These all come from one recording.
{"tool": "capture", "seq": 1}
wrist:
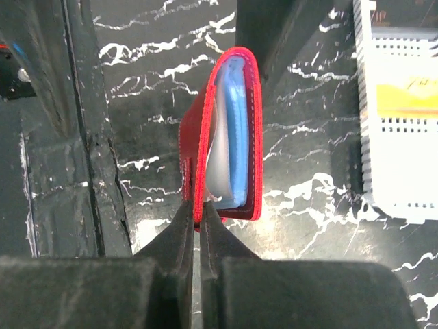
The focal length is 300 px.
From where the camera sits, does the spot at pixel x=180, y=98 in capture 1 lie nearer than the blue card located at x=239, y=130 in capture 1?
no
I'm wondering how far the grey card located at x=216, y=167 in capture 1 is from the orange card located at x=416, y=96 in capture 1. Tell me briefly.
Looks like 0.279 meters.
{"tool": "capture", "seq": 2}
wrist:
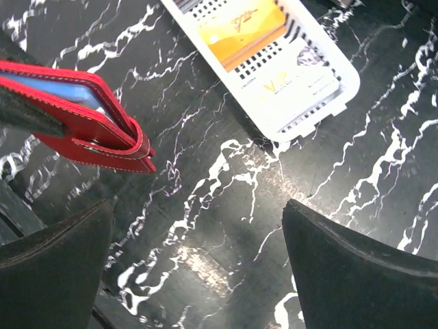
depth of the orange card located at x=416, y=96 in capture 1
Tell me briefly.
Approximately 0.308 meters.
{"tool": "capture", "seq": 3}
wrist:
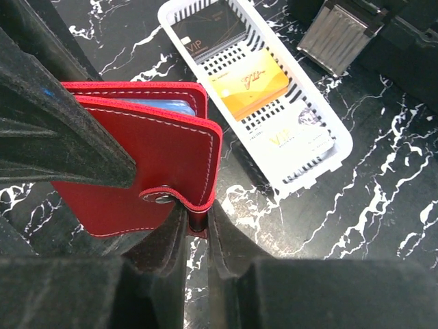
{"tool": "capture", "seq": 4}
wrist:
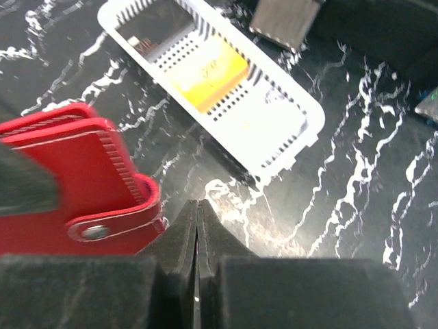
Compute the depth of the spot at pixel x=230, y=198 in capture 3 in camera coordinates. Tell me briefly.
Roughly 0.352 meters from the viewpoint.
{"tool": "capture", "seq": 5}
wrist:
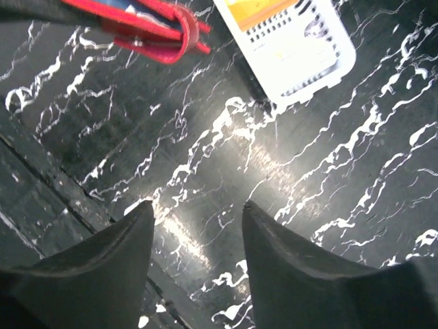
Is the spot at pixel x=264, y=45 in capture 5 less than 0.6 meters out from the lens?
yes
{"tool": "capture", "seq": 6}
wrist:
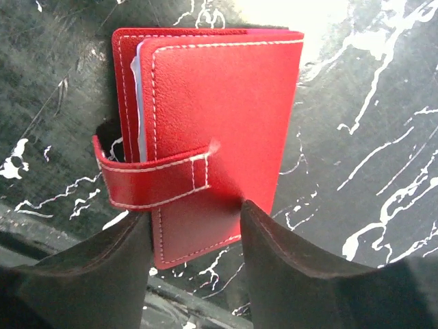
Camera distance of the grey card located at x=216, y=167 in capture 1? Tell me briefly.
Roughly 0.125 meters from the viewpoint.
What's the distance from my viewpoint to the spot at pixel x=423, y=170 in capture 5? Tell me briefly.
Maybe 0.379 meters.
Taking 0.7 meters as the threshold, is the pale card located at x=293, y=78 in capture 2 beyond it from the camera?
no
